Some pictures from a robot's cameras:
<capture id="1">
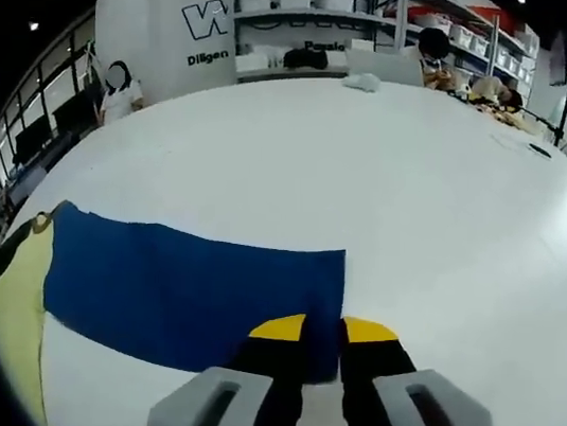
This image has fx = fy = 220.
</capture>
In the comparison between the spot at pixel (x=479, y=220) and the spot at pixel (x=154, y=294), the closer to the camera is the spot at pixel (x=154, y=294).
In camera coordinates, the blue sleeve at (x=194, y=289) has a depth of 14 cm.
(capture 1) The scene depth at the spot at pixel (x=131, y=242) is 18 cm.
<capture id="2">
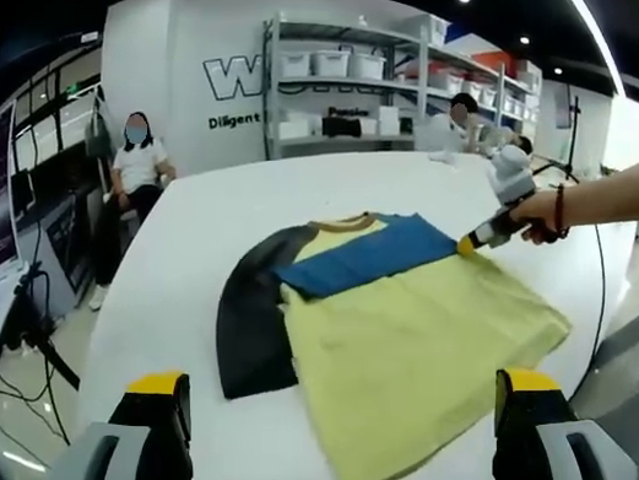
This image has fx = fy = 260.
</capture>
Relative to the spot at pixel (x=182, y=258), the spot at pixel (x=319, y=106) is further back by 215 cm.
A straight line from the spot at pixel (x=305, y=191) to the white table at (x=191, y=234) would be 33 cm long.
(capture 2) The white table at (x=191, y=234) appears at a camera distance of 51 cm.
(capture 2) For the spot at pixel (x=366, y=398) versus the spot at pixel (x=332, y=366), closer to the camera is the spot at pixel (x=366, y=398).
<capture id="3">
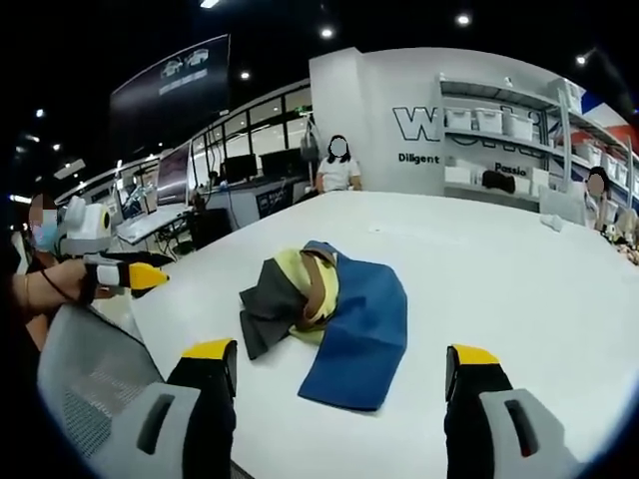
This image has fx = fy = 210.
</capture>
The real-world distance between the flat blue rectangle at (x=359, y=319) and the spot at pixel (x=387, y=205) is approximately 68 cm.
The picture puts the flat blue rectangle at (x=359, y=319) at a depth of 25 cm.
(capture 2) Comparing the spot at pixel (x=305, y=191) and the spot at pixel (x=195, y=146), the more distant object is the spot at pixel (x=195, y=146).
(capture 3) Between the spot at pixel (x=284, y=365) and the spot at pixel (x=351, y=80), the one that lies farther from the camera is the spot at pixel (x=351, y=80).
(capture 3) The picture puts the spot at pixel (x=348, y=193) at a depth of 116 cm.
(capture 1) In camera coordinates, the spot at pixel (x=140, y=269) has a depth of 15 cm.
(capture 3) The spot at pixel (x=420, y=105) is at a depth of 198 cm.
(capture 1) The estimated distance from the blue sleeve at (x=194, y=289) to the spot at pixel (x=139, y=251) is 7 cm.
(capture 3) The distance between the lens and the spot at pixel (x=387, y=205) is 84 cm.
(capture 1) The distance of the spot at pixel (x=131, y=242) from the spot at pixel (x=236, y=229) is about 11 cm.
